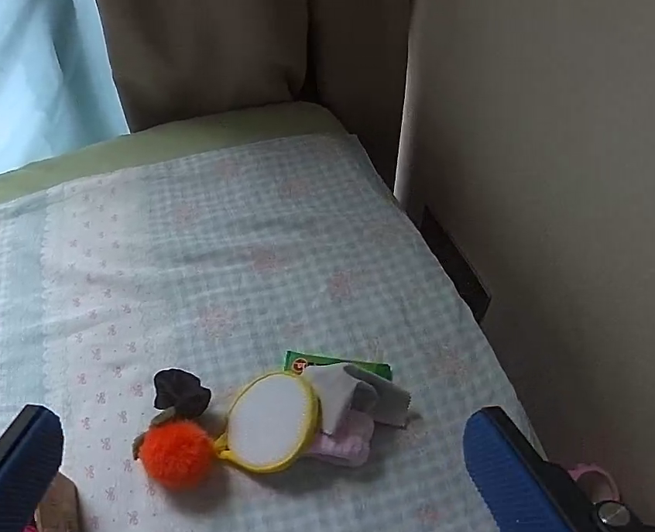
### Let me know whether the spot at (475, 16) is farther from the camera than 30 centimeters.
Yes

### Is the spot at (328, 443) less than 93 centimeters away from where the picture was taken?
Yes

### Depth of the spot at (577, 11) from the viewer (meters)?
0.444 meters

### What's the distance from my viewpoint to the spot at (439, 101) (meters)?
0.811 meters

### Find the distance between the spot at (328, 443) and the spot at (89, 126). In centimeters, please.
93.2 centimeters

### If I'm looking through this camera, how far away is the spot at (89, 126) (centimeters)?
98.6 centimeters

